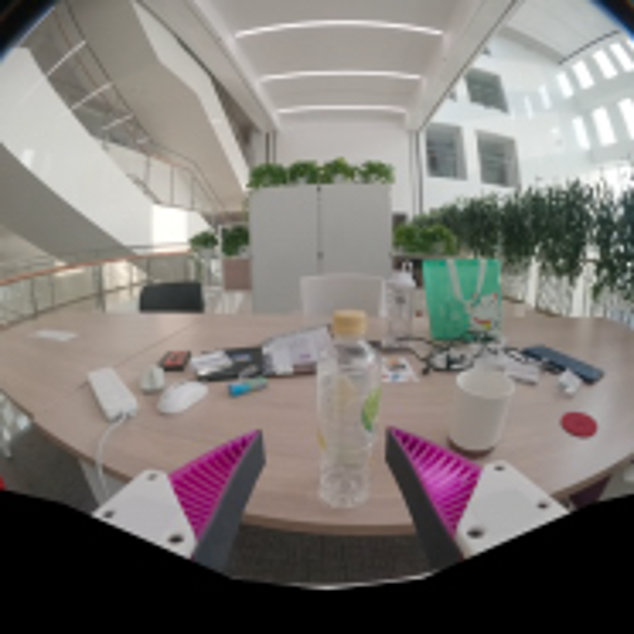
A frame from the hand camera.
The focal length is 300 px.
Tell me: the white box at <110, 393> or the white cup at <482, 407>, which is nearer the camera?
white cup
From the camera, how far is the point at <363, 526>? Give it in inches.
10.4
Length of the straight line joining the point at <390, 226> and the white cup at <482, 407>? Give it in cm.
303.7
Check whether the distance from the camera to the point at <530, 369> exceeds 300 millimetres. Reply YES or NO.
YES
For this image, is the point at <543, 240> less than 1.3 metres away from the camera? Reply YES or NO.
NO
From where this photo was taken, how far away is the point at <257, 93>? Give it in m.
5.777
